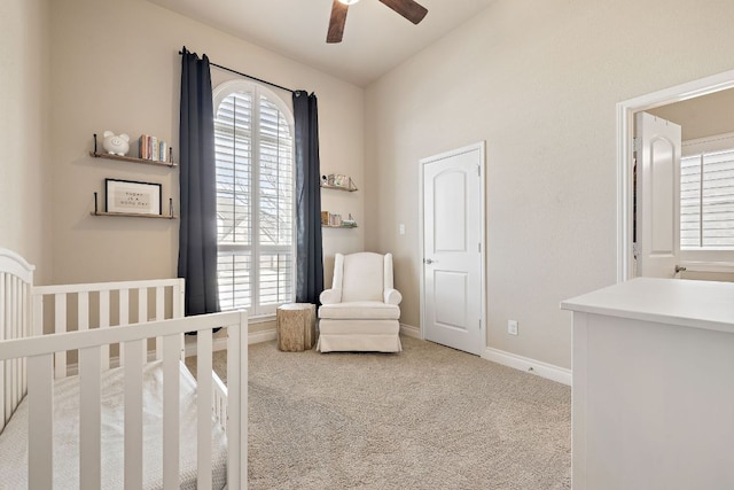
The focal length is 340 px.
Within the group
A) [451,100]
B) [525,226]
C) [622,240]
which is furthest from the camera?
[451,100]

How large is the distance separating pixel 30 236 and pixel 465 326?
10.8 feet

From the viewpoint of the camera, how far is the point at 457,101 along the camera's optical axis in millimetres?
3225

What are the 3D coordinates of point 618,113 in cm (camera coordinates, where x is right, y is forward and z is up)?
(164, 219, 86)

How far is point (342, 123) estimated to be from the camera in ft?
13.6

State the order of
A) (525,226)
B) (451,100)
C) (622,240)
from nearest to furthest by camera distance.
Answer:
(622,240)
(525,226)
(451,100)

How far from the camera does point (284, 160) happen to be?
3.69 metres

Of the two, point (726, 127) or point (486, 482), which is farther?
point (726, 127)

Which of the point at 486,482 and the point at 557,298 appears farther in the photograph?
the point at 557,298

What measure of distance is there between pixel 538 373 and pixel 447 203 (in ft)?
5.47

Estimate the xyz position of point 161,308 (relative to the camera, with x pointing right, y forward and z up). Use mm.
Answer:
(-1197, 1959, -367)

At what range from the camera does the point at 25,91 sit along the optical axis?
194cm

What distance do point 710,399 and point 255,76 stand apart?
3.90 m

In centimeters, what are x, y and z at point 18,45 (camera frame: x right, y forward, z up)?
(-187, 181, 107)

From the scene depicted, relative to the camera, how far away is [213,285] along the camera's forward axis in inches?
120

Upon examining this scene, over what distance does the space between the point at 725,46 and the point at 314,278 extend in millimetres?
3437

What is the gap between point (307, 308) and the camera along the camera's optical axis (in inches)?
128

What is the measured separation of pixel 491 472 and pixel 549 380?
4.25ft

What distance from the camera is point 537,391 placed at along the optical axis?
2.30 metres

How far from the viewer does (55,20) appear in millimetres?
2502

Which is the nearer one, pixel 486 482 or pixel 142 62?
pixel 486 482

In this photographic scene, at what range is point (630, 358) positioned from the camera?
785 mm

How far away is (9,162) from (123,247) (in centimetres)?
119
